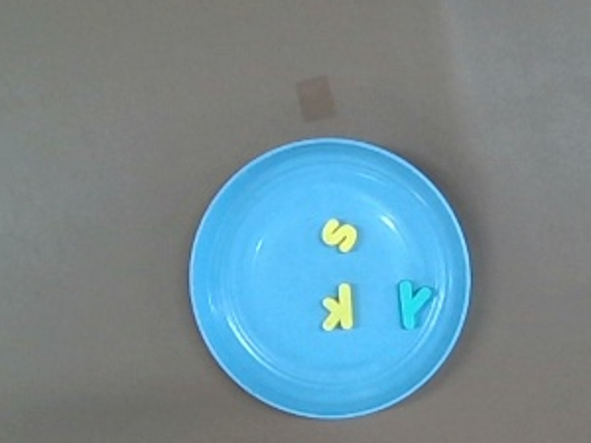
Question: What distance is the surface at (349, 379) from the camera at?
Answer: Approximately 550 mm.

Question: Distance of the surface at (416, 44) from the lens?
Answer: I'd estimate 554 mm.

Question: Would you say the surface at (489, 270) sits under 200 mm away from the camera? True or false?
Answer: false

